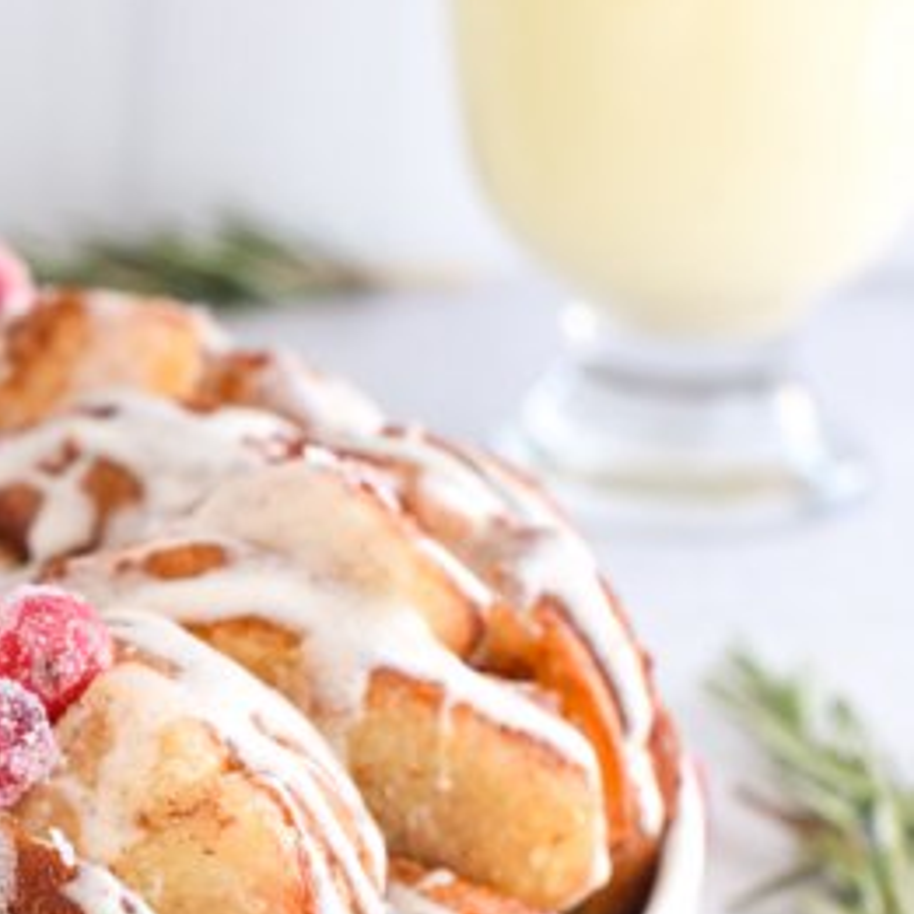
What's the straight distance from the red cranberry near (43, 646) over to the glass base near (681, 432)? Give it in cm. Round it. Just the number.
41
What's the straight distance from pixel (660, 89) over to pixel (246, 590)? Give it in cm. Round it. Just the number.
32
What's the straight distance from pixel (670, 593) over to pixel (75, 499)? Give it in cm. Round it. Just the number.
25
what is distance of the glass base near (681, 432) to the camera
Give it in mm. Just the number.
1019
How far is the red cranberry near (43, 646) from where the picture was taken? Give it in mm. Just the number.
638
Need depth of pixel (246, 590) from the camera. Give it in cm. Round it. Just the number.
68
